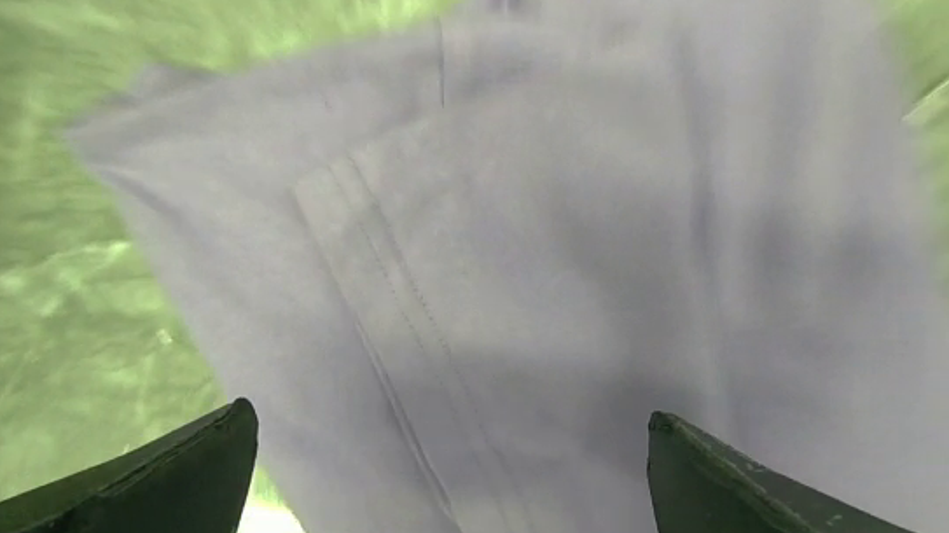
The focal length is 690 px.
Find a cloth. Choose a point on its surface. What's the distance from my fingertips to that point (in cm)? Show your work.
Where the fingertips would meet: at (449, 424), depth ~ 14.9 cm
Cloth: at (574, 207), depth ~ 21.2 cm
Ahead = object depth - fingertip depth = 21.2 - 14.9 = 6.3 cm
Right of the fingertips ~ 3.6 cm
Down from the fingertips ~ -6.0 cm
Total distance = sqrt(ahead**2 + right**2 + down**2) = sqrt(6.3**2 + 3.6**2 + (-6.0)**2) = 9.4 cm
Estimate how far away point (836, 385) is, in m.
0.217
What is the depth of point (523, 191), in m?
0.212
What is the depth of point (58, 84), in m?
0.209
